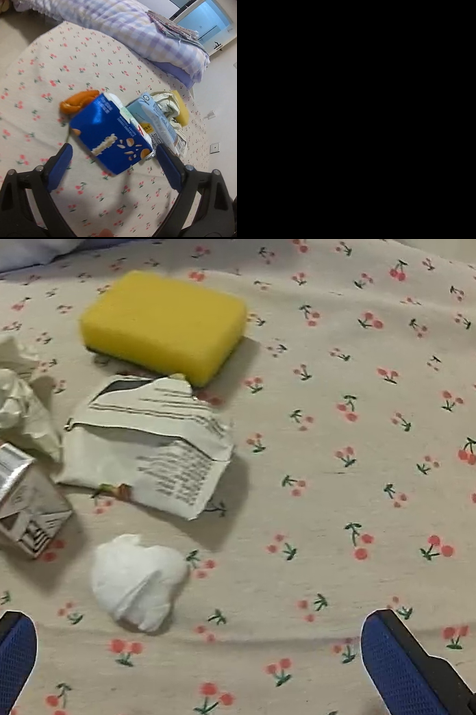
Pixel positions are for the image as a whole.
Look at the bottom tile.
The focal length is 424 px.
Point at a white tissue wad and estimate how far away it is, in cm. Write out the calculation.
Position in the image: (140, 578)
Opposite edges: (91, 564), (175, 597)
Size in the image = sqrt((175 - 91)^2 + (597 - 564)^2) = 90 px
True size: about 3.9 cm
Distance = focal length * true size / size in the image = 424 * 3.9 / 90 = 18.4 cm
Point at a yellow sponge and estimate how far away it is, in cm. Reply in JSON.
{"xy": [164, 325], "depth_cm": 22.1}
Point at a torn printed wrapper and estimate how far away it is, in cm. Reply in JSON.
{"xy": [152, 448], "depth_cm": 20.5}
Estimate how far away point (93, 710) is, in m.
0.165
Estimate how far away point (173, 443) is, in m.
0.197
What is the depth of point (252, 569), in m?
0.189
